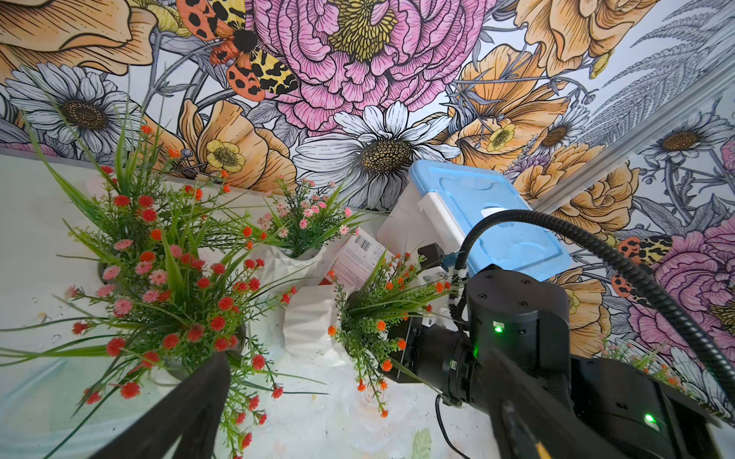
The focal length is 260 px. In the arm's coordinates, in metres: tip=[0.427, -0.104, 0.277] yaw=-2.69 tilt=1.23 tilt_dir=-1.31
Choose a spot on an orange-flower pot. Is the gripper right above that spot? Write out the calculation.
Orange-flower pot: at (309, 321)
Going straight down, the gripper lands at: (241, 430)
Gap right in the image ~ 0.038 m
Gap up in the image ~ 0.093 m
Image right, in the arm's axes = (cos(yaw), sin(yaw)) = (cos(-2.69), sin(-2.69)) = (-0.900, -0.436)
Image up, in the arm's axes = (-sin(yaw), cos(yaw)) = (0.436, -0.900)
Move = gap right * image right + gap up * image up = 0.038 * (-0.900, -0.436) + 0.093 * (0.436, -0.900) = (0.006, -0.100) m
Goal = tip + move = (0.427, -0.104) + (0.006, -0.100) = (0.433, -0.204) m
Distance to move = sqrt(0.006**2 + (-0.100)**2) = 0.100 m
Lined up (within 0.02 m)? 0.100 >= 0.02, so no
